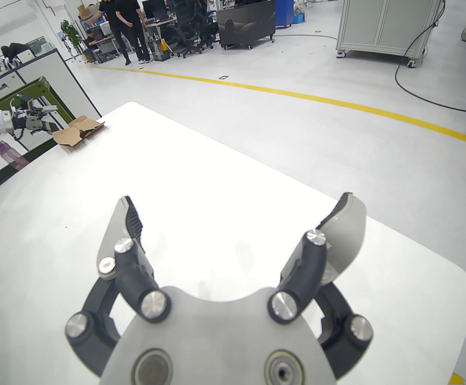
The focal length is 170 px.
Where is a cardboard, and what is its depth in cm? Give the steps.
Location: (81, 127)
Edges: (57, 142), (94, 120)
Apparent size = √((94 − 57)² + (142 − 120)²) = 43 px
Actual size ≈ 14.0 cm
Distance = focal length × actual size ÷ apparent size = 170 × 14.0 ÷ 43 = 55.3 cm
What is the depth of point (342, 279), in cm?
19.8
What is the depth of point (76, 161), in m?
0.492
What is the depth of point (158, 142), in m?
0.473
